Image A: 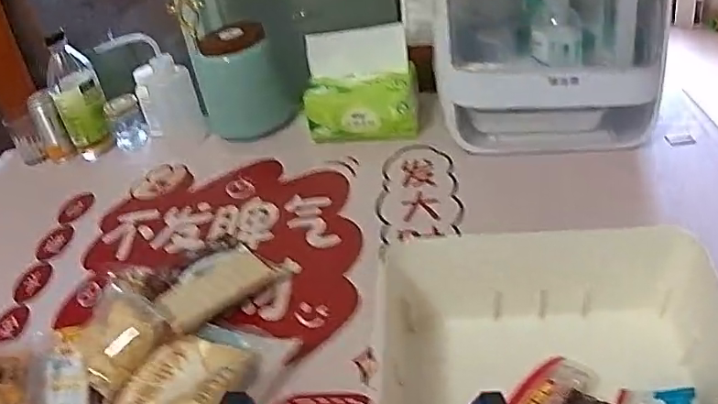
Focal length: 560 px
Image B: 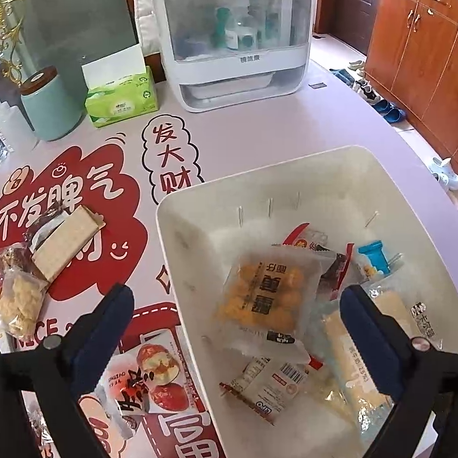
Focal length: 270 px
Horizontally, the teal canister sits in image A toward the left.
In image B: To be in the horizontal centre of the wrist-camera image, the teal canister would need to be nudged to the right.
